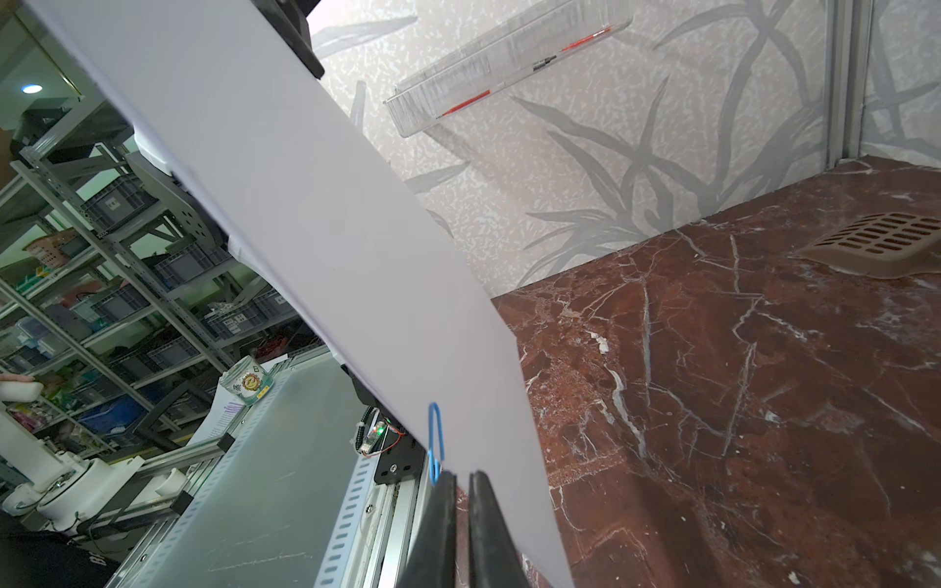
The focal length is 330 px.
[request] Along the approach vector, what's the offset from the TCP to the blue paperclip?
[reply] 3.4 centimetres
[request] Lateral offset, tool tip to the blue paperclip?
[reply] 1.1 centimetres left
